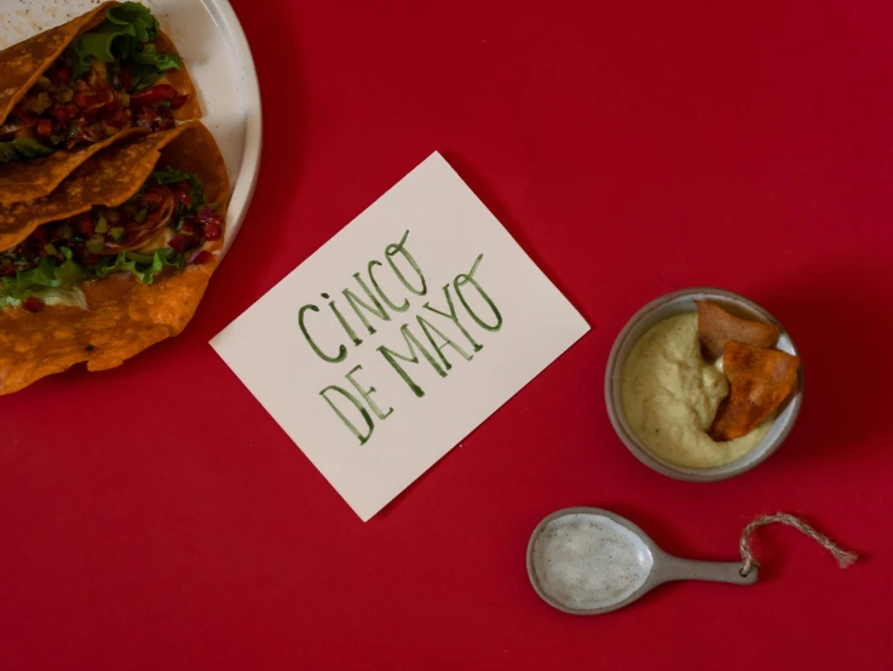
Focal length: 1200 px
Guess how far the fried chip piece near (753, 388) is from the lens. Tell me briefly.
From the viewpoint of this photo, the fried chip piece near (753, 388) is 20 inches away.
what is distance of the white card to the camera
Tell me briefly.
The distance between the lens and the white card is 23 inches.
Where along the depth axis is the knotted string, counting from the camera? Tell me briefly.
The estimated depth of the knotted string from the camera is 22 inches.
